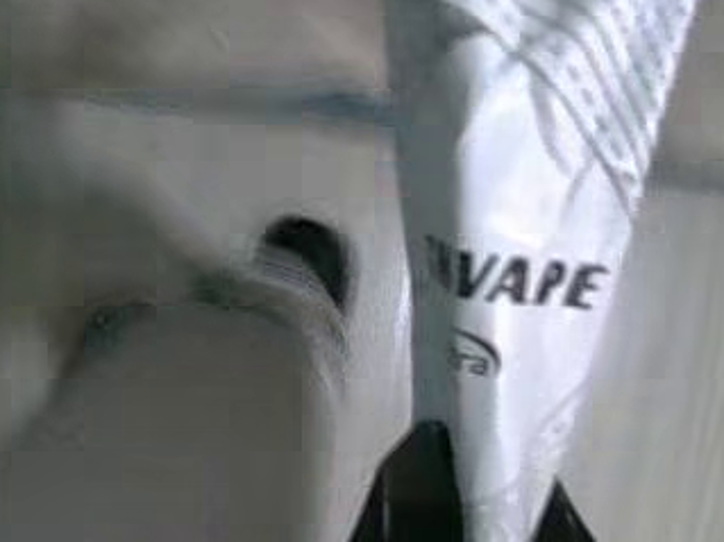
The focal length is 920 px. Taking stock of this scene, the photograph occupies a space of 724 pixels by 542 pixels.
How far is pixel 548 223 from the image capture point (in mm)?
66

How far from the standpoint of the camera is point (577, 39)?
0.07 metres

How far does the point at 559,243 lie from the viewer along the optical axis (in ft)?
0.22

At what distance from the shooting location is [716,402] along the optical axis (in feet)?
2.19

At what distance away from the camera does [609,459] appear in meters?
0.67

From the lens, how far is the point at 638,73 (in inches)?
2.71

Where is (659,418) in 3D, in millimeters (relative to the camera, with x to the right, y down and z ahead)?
(217, 109, 666)

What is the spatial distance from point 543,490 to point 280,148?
565 mm

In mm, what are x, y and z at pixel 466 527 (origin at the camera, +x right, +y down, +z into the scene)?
(8, 20, 71)

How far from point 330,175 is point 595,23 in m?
0.56

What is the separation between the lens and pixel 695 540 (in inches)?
26.75

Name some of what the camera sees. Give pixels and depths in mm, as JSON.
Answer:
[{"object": "white paper wrapper", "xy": [534, 184], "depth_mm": 65}]

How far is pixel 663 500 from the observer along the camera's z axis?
67.6cm
